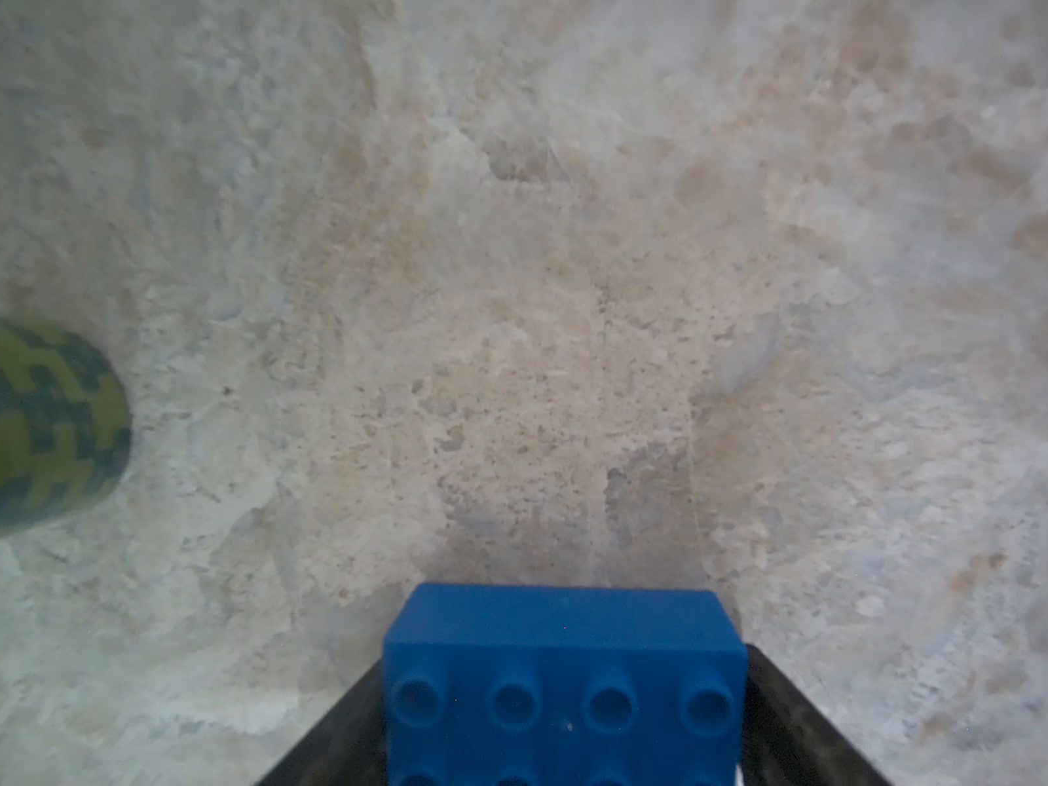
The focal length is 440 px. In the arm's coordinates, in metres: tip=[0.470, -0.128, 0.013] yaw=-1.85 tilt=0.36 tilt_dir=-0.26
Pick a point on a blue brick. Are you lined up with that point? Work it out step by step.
Blue brick: pixel (544, 686)
Going straight down, the gripper lands at: (572, 660)
Offset right in the picture ≈ -0.005 m
Offset up in the picture ≈ 0.010 m, ignoring height (the point only appears below the landing spot because of the viewpoint)
Picture right, in the arm's axes = (cos(yaw), sin(yaw)) = (cos(-1.85), sin(-1.85)) = (-0.276, -0.961)
Picture up, in the arm's axes = (-sin(yaw), cos(yaw)) = (0.961, -0.276)
Move = offset right * picture right + offset up * picture up = -0.005 * (-0.276, -0.961) + 0.010 * (0.961, -0.276) = (0.011, 0.002) m
New position = tip + move = (0.470, -0.128) + (0.011, 0.002) = (0.481, -0.126) m
Length of the move = sqrt(0.011^2 + 0.002^2) = 0.011 m
Lined up (within 0.02 m)? 0.011 < 0.02, so yes
